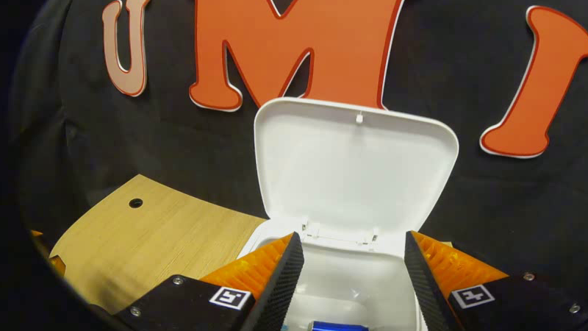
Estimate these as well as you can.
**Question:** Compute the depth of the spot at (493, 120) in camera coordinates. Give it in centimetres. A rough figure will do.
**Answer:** The spot at (493, 120) sits about 24 centimeters away.

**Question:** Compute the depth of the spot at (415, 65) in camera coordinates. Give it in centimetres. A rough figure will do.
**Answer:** The spot at (415, 65) sits about 23 centimeters away.

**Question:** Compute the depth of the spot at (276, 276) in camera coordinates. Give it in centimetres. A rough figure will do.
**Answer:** The spot at (276, 276) sits about 10 centimeters away.

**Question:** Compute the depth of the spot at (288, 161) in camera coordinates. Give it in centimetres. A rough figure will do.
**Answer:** The spot at (288, 161) sits about 22 centimeters away.

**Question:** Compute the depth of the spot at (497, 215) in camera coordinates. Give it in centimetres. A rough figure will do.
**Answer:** The spot at (497, 215) sits about 35 centimeters away.

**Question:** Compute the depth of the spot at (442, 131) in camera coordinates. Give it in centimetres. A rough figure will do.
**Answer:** The spot at (442, 131) sits about 15 centimeters away.

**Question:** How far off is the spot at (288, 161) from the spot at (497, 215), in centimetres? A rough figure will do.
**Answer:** They're about 47 centimeters apart.

